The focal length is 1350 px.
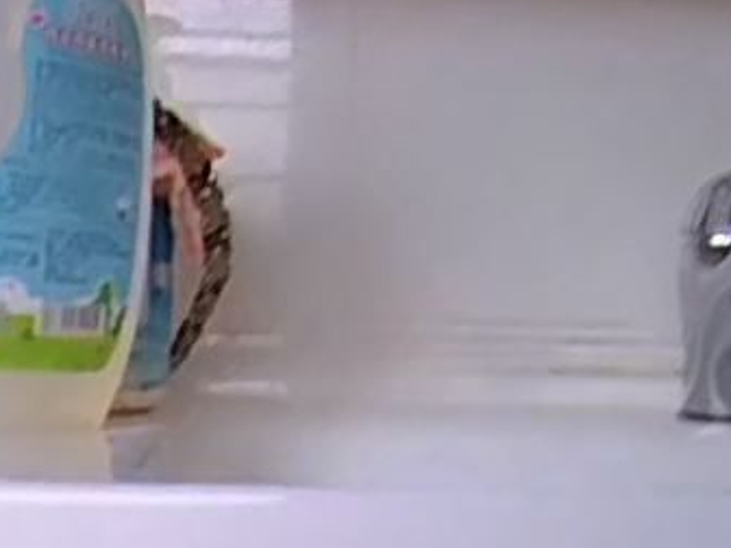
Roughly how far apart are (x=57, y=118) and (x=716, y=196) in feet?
1.174

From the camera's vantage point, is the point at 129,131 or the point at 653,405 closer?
the point at 129,131

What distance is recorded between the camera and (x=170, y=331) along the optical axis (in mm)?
663

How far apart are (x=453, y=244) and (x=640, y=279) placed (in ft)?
0.442

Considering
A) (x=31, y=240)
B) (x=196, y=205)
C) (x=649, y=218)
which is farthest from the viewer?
(x=649, y=218)

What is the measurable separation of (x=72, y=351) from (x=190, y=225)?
13.4cm

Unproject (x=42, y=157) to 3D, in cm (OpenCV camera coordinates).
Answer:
(-12.2, -4.4, 50.8)

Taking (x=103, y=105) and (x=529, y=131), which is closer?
(x=103, y=105)

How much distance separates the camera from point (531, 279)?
0.807 m

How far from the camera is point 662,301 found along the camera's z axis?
29.28 inches

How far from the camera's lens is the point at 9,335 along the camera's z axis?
0.500 m

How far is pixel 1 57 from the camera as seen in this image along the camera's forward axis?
1.690 ft

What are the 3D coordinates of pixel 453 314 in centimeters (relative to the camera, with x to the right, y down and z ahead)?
(5.6, 2.5, 85.9)

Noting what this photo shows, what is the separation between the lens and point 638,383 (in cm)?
78.7

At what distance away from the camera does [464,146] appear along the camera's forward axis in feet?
2.664

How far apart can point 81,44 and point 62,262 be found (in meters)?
0.084

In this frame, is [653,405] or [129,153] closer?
[129,153]

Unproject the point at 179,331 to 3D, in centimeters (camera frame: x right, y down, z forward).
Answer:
(-9.2, 2.8, 66.9)

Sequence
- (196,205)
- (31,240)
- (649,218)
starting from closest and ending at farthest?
(31,240)
(196,205)
(649,218)

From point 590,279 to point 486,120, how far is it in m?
0.112

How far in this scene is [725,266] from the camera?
69.1 centimetres

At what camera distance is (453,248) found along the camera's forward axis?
0.841 m

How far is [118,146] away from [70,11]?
5.7 centimetres
